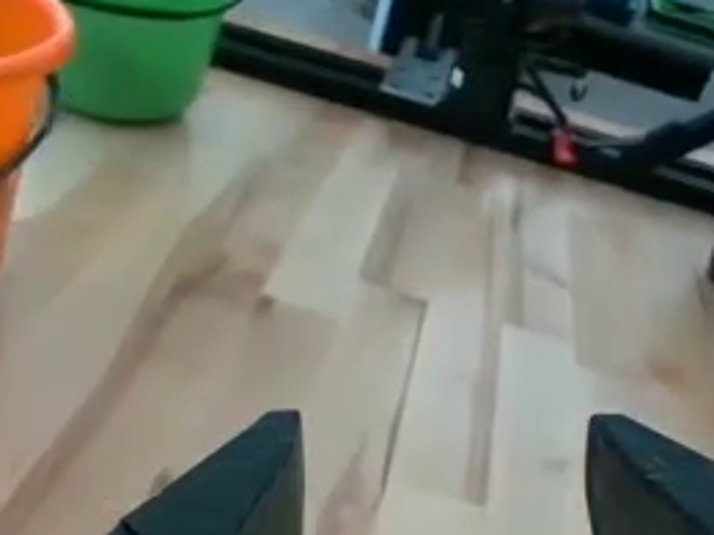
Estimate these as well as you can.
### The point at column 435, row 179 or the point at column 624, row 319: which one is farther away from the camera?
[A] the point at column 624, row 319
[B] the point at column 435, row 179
B

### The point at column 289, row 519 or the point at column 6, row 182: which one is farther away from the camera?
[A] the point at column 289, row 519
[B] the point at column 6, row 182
B

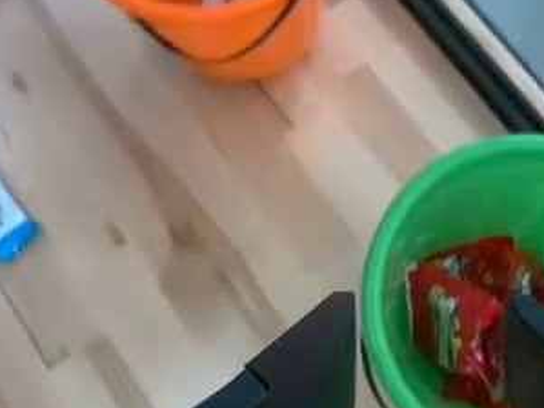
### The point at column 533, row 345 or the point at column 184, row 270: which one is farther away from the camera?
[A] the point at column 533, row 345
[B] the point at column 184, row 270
B

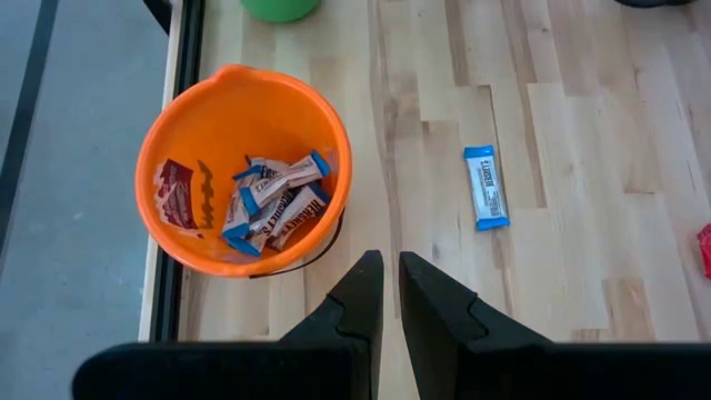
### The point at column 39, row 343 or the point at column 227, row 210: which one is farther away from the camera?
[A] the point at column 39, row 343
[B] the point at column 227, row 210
A

